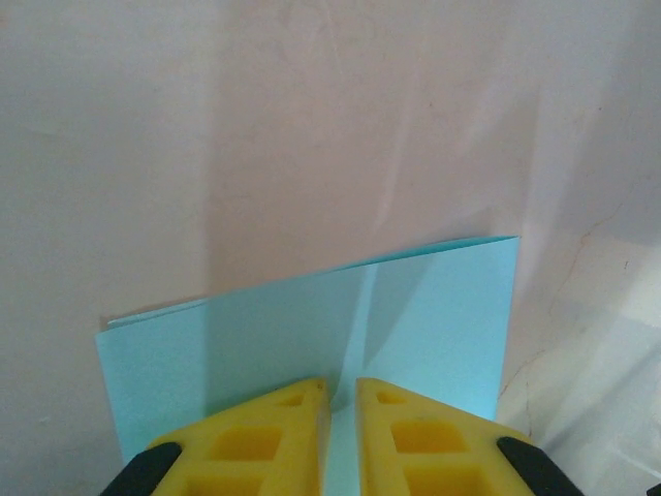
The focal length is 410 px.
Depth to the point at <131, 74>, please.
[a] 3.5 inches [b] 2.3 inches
[b]
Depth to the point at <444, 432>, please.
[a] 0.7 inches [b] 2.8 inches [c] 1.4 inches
[b]
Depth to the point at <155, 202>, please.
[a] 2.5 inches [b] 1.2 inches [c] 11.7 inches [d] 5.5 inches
[a]
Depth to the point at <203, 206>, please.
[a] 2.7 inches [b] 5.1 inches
[a]
